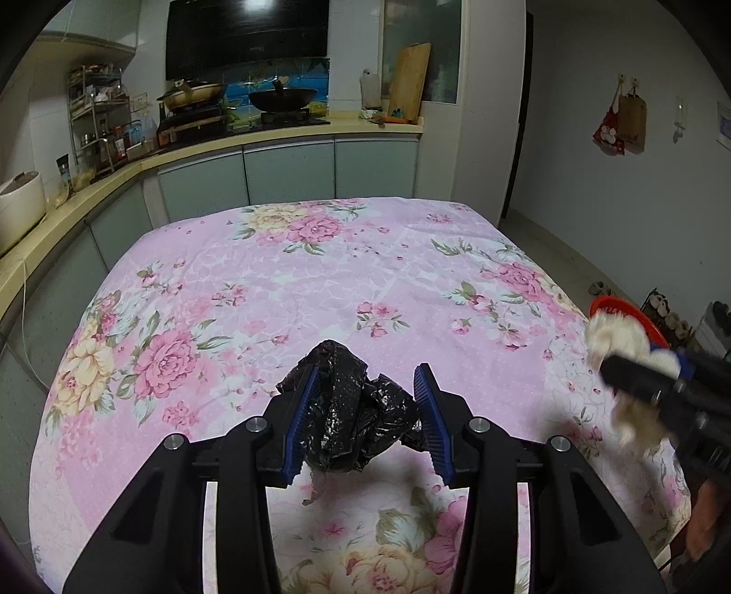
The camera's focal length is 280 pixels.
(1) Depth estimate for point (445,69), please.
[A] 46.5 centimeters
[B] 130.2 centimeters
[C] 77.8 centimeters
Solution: [C] 77.8 centimeters
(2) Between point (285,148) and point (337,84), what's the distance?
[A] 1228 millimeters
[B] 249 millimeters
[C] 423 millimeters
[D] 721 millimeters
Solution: [D] 721 millimeters
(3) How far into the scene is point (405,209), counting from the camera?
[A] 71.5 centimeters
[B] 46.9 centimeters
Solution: [B] 46.9 centimeters
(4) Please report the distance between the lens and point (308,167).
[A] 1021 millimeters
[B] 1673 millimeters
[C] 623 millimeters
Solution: [A] 1021 millimeters
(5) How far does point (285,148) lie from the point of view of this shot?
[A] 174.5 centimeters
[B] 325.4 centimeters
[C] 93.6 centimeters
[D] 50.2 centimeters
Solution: [C] 93.6 centimeters
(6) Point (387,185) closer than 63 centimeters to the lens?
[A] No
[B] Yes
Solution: [A] No
